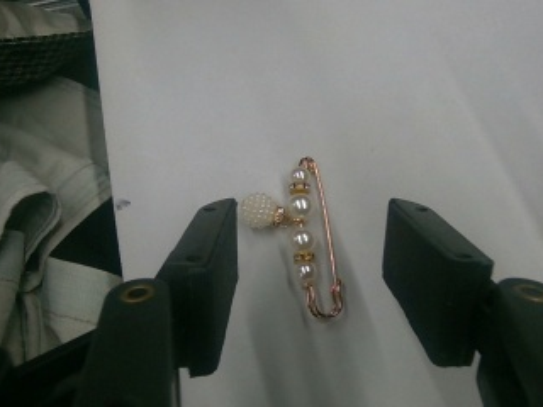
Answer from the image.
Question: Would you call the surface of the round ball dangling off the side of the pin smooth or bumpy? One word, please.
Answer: Bumpy

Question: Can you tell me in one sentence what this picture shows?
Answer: A gold-toned safety-pin brooch with pearl-like beads lies on a white surface between two dark gripper fingers, with some pale fabric off to the left.

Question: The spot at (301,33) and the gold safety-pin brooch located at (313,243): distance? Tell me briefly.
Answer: ~9.7 cm

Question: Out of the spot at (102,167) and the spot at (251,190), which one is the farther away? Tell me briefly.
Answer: The spot at (102,167), I'd say.

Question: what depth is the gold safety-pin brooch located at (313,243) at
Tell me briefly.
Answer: 13.1 cm, roughly.

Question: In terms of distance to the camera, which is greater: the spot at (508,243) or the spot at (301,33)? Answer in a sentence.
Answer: The farther one is the spot at (301,33).

